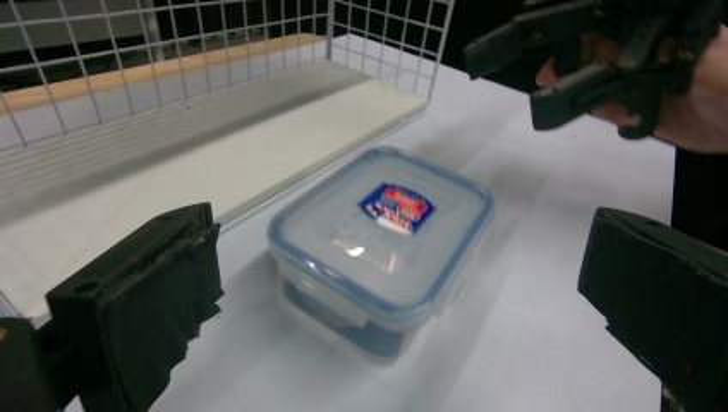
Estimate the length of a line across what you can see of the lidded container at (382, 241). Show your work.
Physical size ≈ 12.8 cm
Edge pixels: (322, 337), (412, 156)
Apparent size = √((412 - 322)² + (337 - 156)²) = 202 px
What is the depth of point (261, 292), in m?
0.21
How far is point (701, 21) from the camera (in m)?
0.19
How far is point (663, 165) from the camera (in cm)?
40.4
